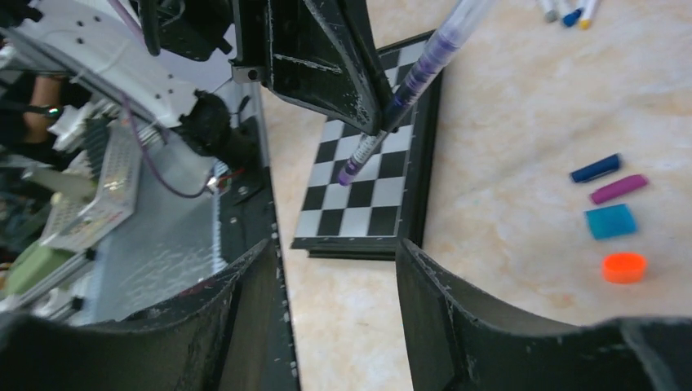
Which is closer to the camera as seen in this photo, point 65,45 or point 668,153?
point 668,153

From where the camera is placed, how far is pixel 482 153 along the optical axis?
0.40 metres

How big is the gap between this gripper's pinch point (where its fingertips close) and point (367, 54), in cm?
9.4

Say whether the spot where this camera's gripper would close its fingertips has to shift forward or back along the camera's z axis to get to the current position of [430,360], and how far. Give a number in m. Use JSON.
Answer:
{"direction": "back", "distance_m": 0.056}

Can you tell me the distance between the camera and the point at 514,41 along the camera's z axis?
44.6cm

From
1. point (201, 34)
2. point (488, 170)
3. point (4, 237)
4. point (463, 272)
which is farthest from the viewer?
point (4, 237)

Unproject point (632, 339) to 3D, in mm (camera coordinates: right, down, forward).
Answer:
(28, 14, 34)

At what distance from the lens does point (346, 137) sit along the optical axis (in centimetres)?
47.6

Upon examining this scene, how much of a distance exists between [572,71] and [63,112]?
1.62 metres

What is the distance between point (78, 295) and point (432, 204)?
2.610 feet

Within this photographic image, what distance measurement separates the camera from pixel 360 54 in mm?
172

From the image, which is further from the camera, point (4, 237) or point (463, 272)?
point (4, 237)

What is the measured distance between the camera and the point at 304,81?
0.20 metres

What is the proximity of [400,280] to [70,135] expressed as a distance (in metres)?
1.55

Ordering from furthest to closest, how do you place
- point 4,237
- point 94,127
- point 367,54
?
point 4,237 → point 94,127 → point 367,54

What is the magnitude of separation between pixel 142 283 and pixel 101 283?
161 mm

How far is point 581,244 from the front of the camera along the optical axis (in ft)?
1.00

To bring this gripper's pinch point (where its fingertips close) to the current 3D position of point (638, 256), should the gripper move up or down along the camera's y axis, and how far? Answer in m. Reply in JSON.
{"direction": "down", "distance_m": 0.022}

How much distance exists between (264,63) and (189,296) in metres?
0.16

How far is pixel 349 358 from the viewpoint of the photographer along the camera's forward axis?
374mm

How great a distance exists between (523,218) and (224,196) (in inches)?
19.12

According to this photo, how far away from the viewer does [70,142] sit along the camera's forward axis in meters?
1.28

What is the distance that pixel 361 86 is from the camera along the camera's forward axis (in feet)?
0.54

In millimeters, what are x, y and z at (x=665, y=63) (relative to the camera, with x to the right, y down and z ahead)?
(307, -129, 336)

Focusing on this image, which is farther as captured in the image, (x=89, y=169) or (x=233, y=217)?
(x=89, y=169)

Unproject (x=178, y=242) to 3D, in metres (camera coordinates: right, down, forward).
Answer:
(-0.307, 0.081, 0.642)

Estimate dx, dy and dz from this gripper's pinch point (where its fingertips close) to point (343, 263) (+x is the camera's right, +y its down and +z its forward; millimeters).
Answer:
(1, 60, 284)
